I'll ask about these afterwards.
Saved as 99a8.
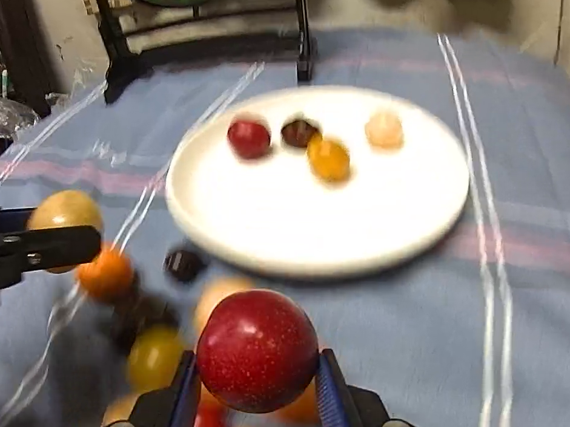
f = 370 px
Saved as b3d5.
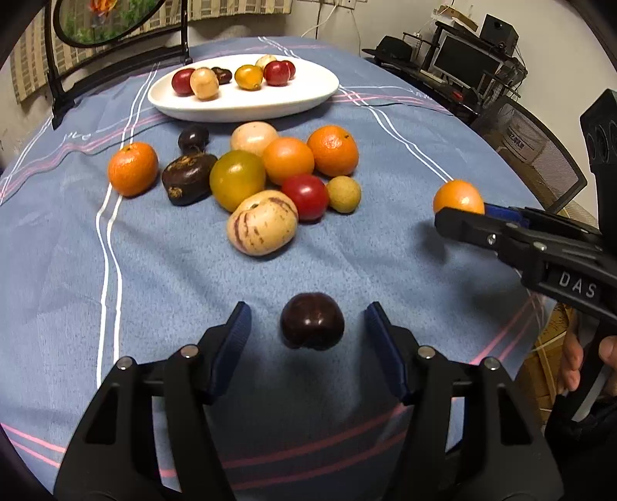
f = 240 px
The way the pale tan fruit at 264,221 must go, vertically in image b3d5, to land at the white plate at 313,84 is up.
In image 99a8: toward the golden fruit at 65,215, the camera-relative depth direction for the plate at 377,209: closer
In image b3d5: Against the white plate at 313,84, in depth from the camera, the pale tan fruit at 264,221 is closer.
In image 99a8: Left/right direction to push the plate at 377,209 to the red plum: left.
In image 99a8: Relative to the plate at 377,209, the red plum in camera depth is closer.
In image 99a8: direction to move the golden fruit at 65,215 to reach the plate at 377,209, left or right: right
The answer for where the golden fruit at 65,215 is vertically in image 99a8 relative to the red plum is up.
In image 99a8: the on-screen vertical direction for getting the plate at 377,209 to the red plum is down
